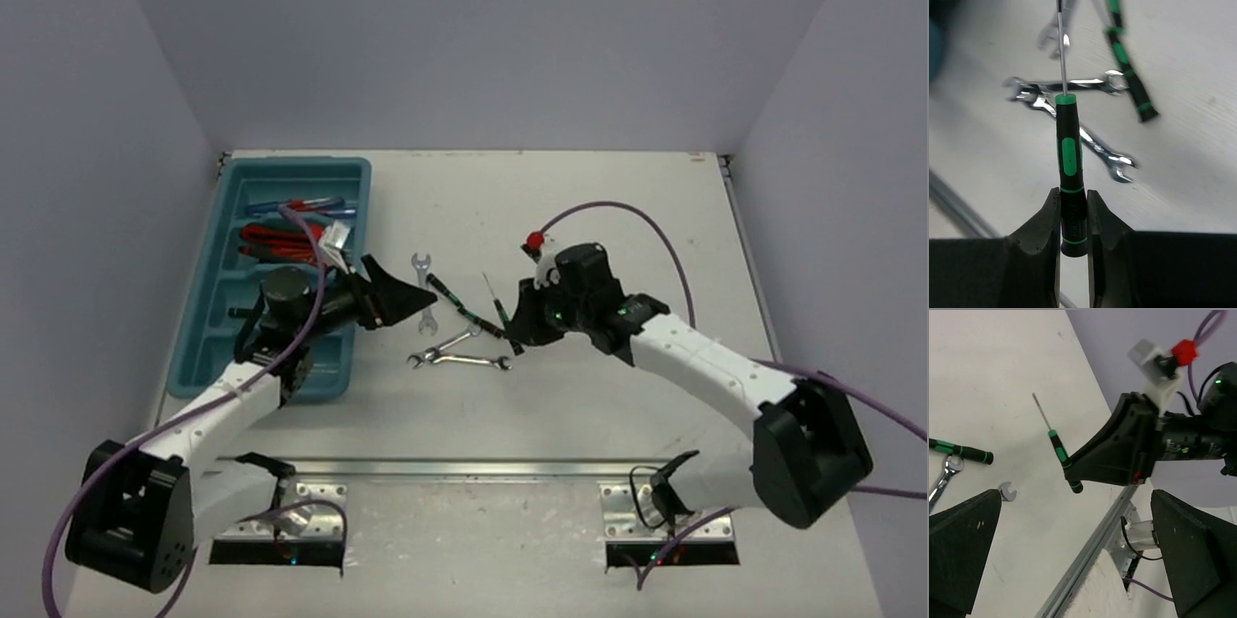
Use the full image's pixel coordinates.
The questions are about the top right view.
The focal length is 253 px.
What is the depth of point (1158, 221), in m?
0.245
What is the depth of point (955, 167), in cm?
35.3
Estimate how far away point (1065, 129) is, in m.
0.125
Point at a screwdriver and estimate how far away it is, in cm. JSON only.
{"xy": [1069, 160], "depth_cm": 13.1}
